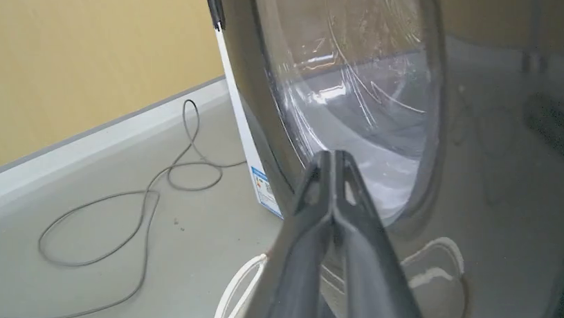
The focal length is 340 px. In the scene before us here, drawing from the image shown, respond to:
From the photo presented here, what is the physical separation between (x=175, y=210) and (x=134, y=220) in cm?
9.2

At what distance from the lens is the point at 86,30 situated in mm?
908

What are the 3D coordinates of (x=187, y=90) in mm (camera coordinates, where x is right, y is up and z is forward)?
(-308, 229, 1161)

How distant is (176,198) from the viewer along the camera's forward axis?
870mm

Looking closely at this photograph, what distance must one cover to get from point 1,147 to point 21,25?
302mm

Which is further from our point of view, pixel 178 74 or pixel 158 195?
pixel 178 74

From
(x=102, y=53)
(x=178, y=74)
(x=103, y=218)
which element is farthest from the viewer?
(x=178, y=74)

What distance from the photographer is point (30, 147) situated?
94.4 centimetres

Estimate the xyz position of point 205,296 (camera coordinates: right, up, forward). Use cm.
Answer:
(-13.6, -24.9, 64.9)

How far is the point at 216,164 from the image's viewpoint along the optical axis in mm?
953

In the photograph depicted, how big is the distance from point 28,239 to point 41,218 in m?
0.063

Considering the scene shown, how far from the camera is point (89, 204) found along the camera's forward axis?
901mm

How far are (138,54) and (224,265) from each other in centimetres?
66.9

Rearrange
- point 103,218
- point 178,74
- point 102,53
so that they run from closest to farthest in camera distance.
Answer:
point 103,218 < point 102,53 < point 178,74

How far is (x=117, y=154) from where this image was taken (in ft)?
3.474

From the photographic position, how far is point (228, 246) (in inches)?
28.61

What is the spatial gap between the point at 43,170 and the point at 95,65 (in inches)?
12.69

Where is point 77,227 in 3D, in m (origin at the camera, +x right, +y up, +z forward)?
(-0.468, -0.157, 0.845)

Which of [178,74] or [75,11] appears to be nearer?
[75,11]

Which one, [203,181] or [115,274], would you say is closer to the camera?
[115,274]

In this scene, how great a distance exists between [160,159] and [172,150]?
4.4cm

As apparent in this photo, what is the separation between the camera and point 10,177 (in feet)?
3.124

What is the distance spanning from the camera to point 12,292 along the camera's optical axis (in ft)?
2.373
